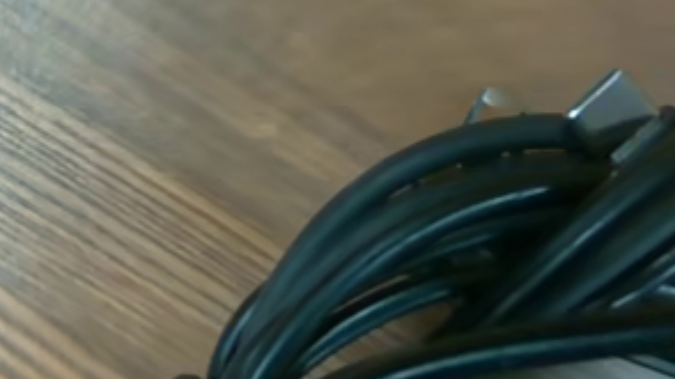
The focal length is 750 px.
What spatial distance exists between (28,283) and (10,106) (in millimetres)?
34

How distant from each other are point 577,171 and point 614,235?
0.034 ft

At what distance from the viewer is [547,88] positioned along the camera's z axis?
0.14 m

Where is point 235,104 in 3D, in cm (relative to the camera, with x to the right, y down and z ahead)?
(-1.9, -1.6, 13.4)

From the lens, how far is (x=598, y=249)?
0.300 feet

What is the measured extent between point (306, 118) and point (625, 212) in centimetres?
6.0

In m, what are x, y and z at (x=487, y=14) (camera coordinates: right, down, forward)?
(0.026, -0.031, 0.135)

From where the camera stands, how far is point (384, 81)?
136mm

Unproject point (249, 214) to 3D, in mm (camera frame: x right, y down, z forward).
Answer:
(-17, 5, 139)

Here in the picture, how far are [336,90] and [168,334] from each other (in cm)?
5.6

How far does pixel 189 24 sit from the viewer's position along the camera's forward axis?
0.428 ft

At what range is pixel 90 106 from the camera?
13.2cm

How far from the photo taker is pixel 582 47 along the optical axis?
0.451 feet

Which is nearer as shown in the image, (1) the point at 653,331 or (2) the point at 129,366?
(1) the point at 653,331

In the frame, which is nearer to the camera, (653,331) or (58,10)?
(653,331)

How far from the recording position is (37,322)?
13.9 cm

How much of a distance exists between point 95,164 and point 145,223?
15 mm

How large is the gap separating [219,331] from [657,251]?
0.08 m

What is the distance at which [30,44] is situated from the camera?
129mm

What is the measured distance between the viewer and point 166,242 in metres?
0.14
